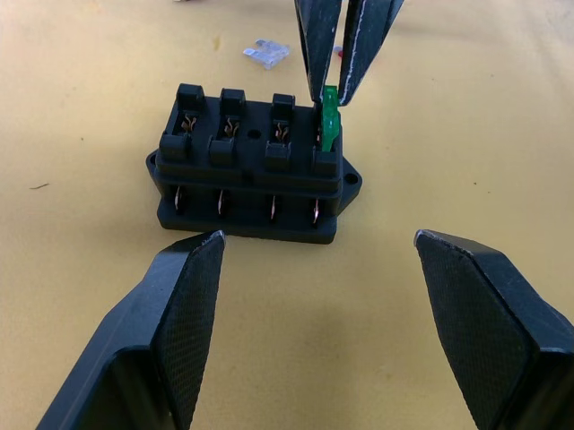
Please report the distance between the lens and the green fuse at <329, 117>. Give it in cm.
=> 12.1
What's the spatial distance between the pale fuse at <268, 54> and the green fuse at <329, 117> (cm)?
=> 9.7
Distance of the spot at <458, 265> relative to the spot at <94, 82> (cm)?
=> 18.5
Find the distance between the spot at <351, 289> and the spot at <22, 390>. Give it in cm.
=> 11.0
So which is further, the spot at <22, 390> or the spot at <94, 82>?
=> spot at <94, 82>
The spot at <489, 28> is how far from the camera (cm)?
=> 22.3
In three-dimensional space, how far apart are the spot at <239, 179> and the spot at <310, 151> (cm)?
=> 2.8
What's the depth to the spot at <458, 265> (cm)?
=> 7.5
